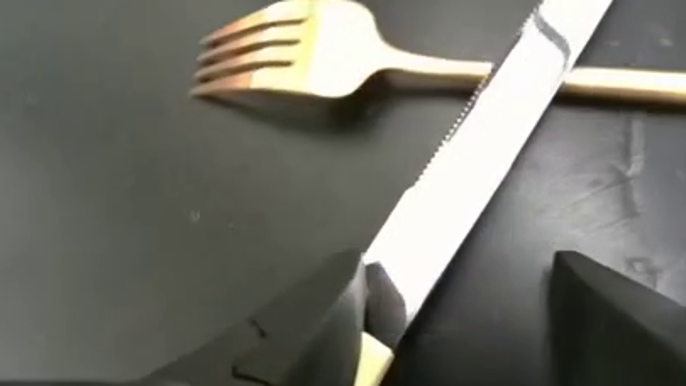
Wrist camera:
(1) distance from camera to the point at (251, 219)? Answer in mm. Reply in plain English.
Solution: From the lens, the point at (251, 219) is about 132 mm away.
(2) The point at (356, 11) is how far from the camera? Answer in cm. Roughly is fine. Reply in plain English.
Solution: Relative to the camera, the point at (356, 11) sits at a depth of 12 cm.
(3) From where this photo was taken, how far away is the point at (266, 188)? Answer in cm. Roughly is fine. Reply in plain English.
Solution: From the lens, the point at (266, 188) is about 13 cm away.
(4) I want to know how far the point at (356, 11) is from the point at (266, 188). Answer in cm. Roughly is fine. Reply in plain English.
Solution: The point at (356, 11) and the point at (266, 188) are 5 cm apart.
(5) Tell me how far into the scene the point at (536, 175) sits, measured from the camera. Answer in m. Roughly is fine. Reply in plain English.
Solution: In this image, the depth of the point at (536, 175) is roughly 0.12 m.
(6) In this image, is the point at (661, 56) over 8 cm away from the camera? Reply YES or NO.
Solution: YES
